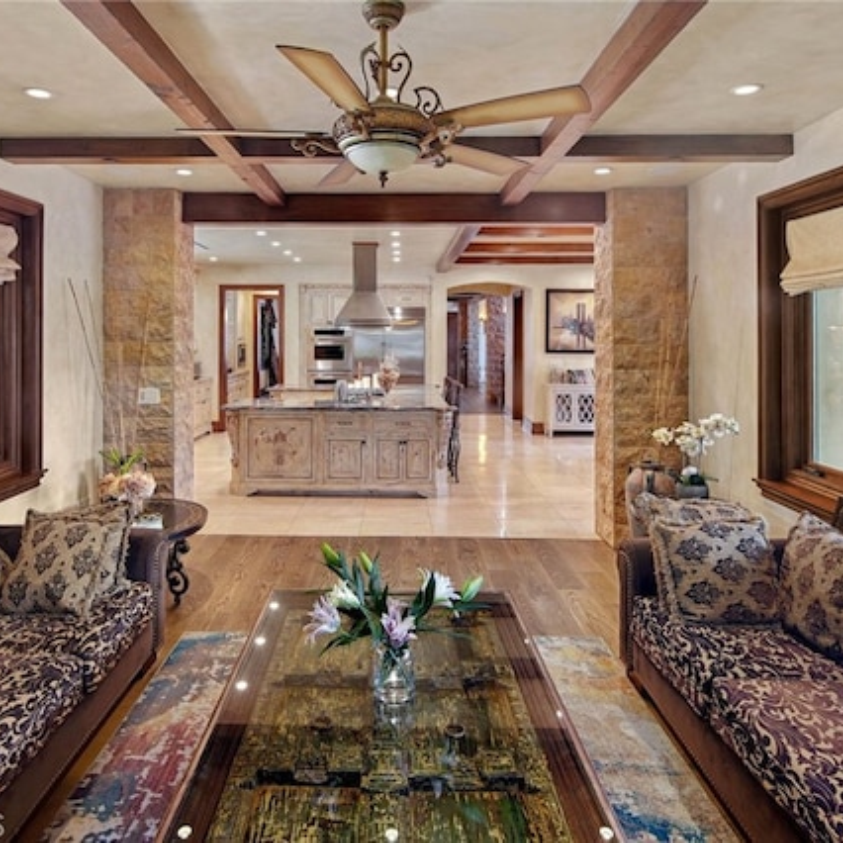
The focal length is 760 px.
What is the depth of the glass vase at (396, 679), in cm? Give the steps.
Opposite edges: (381, 645), (381, 703)
Actual size ≈ 17.0 cm
Size in pixels = 703 - 645 = 58 px
Distance from the camera = focal length · actual size / size in pixels = 760 · 17.0 / 58 = 222.8 cm
